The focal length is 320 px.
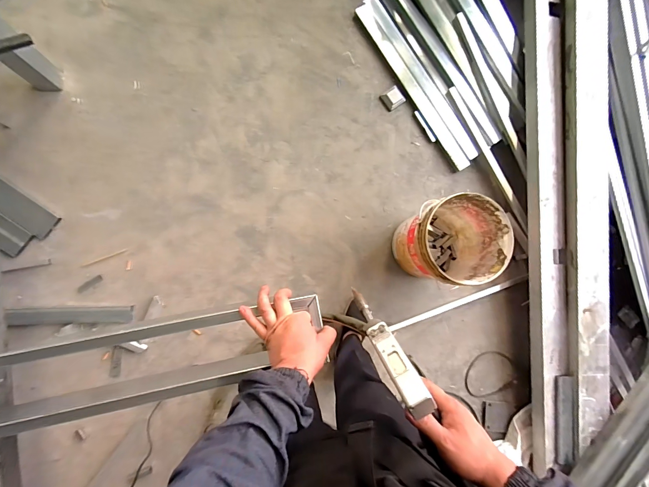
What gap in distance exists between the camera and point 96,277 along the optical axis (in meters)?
1.190

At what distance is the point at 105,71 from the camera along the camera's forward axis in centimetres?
127.9

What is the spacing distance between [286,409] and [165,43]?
5.047 feet

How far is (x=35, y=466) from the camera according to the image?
42.88 inches

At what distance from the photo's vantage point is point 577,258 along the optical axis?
4.177 feet

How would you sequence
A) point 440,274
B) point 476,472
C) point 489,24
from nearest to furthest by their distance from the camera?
point 476,472 < point 440,274 < point 489,24

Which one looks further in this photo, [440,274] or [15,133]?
[15,133]

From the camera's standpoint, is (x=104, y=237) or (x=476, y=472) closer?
(x=476, y=472)

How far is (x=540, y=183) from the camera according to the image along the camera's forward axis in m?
1.320

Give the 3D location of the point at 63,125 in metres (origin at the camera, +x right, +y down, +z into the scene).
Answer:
(-0.990, -0.445, 1.226)

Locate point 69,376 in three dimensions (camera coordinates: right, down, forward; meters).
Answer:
(-0.961, 0.502, 1.222)

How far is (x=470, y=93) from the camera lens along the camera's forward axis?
142.9cm

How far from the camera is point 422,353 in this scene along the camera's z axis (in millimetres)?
1346

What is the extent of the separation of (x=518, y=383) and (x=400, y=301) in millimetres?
591

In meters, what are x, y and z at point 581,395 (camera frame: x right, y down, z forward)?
(0.978, 0.578, 1.233)

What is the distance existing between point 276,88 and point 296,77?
0.101 metres

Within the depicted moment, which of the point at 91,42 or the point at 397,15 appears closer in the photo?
the point at 91,42

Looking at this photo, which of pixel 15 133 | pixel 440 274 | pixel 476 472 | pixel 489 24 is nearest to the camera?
pixel 476 472

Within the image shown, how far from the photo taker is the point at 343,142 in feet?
4.577

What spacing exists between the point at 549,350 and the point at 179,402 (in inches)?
56.43

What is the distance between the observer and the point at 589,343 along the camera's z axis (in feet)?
4.035

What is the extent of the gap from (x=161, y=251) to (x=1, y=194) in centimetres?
53.1

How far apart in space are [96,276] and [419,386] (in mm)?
1238
